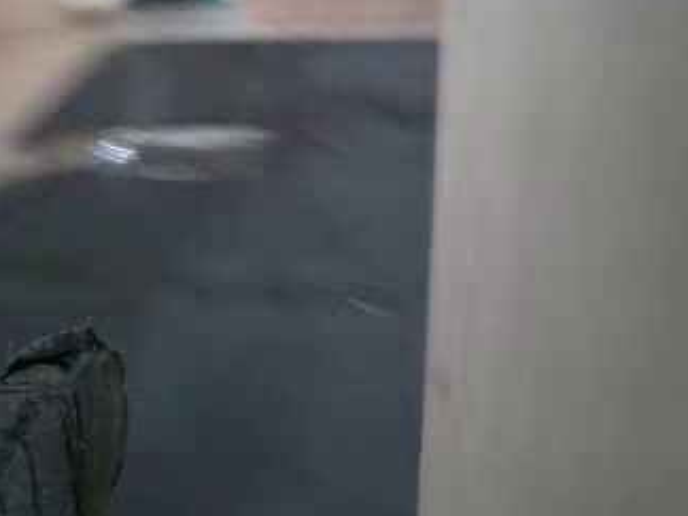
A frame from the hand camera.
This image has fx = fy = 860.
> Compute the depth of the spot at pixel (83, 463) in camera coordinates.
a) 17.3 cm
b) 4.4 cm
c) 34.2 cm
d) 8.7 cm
d
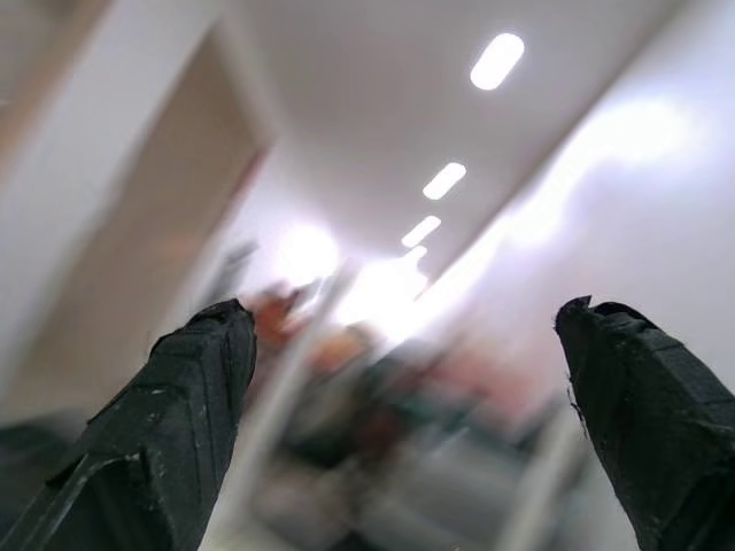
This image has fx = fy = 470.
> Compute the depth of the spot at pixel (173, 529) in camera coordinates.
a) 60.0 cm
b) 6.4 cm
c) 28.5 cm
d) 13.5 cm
b
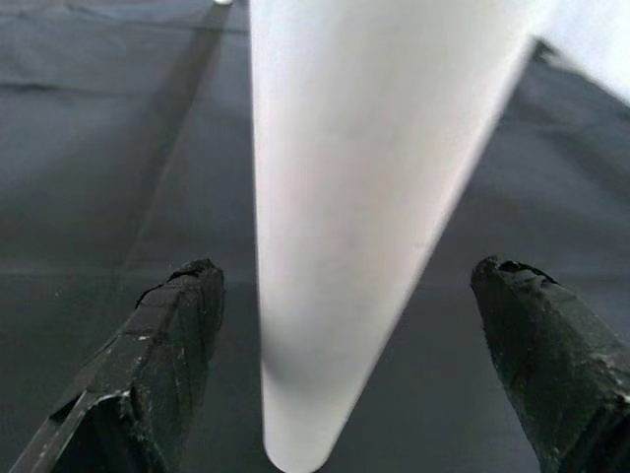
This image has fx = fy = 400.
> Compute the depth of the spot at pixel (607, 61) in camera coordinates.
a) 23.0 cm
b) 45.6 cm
b
